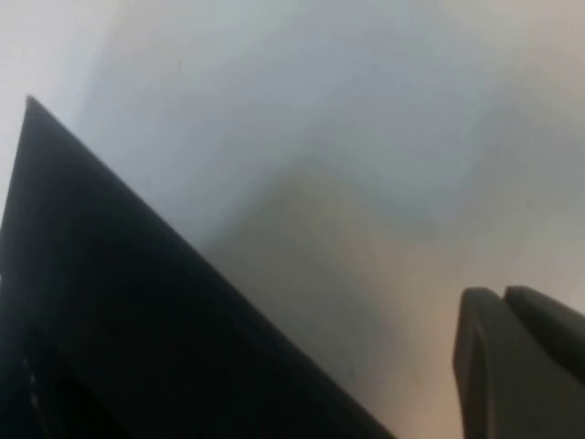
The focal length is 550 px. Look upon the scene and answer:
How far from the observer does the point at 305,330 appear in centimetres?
21.2

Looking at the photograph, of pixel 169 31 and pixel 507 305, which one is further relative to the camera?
pixel 169 31

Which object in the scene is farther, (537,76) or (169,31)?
(169,31)

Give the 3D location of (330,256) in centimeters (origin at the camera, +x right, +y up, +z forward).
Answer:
(1.5, -0.9, 20.9)

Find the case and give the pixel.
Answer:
[109,303]

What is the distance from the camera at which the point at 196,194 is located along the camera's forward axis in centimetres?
24.3

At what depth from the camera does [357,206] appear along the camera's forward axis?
20.4cm

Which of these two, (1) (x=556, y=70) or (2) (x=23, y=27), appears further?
(2) (x=23, y=27)

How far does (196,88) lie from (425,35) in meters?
0.101

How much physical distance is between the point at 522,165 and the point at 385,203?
1.83 inches

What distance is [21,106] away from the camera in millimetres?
301

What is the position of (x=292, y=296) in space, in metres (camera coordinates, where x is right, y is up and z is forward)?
(0.000, -0.026, 0.216)

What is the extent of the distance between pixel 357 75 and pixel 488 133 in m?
0.054

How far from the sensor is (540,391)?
7.6 cm

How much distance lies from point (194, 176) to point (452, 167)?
112mm

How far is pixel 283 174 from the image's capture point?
22.2 centimetres

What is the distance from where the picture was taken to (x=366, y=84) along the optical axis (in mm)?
206

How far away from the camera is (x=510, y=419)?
6.9 cm
